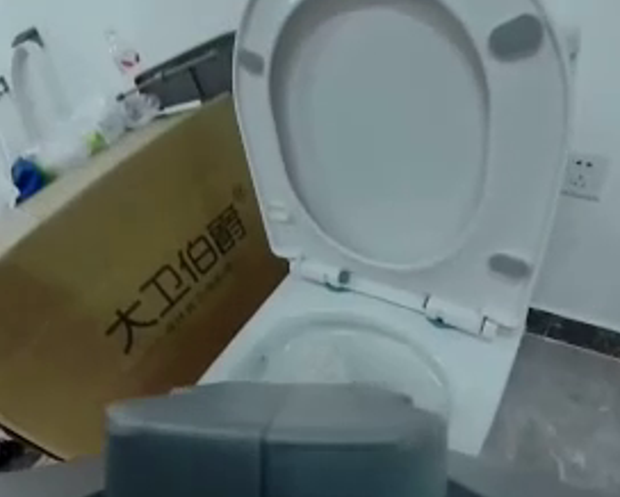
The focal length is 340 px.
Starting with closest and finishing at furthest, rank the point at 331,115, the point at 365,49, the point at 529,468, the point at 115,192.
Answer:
the point at 365,49
the point at 331,115
the point at 115,192
the point at 529,468

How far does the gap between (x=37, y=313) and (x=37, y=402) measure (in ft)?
0.488

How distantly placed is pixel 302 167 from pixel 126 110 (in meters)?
0.491

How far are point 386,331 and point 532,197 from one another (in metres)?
0.276

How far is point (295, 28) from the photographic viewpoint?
313mm

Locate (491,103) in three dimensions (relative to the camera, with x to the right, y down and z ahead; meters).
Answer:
(0.143, -0.115, 0.245)

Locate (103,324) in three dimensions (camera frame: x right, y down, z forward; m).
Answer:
(-0.339, 0.123, 0.504)

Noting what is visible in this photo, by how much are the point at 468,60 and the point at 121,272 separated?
54.6 centimetres

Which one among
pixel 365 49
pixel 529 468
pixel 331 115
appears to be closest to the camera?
pixel 365 49

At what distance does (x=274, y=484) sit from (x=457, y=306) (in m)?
0.385

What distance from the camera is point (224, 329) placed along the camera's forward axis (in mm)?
720

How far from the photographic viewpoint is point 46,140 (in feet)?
2.038

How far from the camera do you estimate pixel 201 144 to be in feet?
1.936

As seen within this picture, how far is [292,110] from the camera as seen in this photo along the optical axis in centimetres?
38.4

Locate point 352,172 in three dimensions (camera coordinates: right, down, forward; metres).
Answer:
(0.048, -0.087, 0.385)

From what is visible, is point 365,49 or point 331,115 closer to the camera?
point 365,49

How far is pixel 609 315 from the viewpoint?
60.8 cm

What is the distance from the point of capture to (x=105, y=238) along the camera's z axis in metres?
0.484

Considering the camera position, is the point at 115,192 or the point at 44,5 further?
the point at 44,5

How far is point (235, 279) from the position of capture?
2.379 feet

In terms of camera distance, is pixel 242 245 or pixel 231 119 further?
pixel 242 245

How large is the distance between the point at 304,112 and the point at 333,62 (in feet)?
0.235

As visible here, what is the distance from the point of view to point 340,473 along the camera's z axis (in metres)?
0.053
